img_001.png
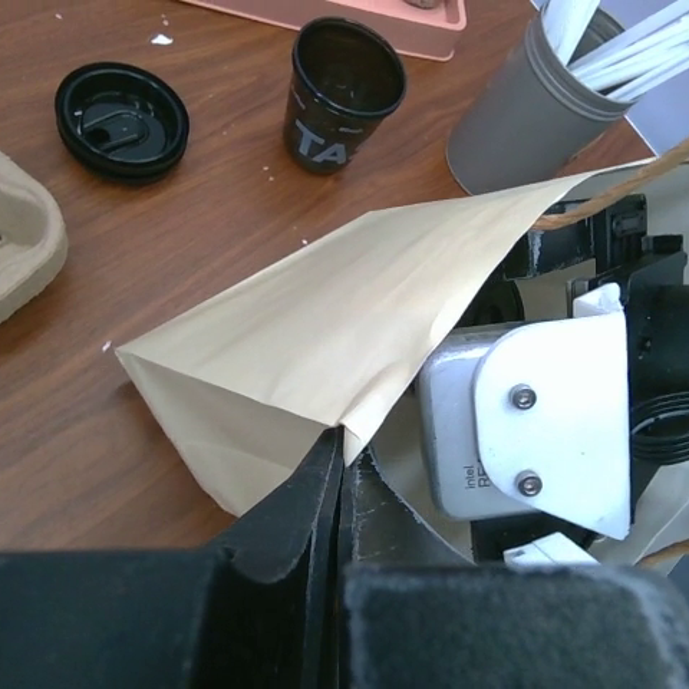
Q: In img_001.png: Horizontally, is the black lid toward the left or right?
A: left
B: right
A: A
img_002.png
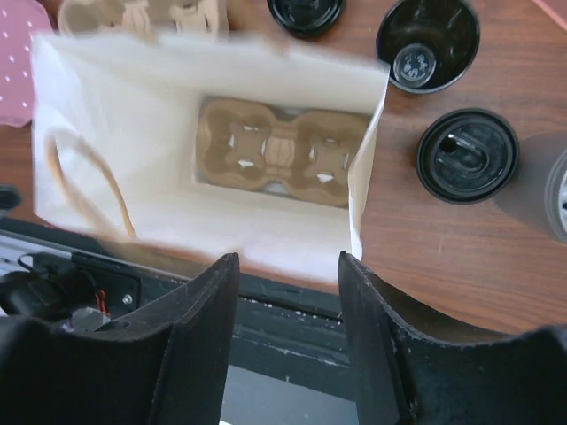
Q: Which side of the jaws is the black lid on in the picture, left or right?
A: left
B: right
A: B
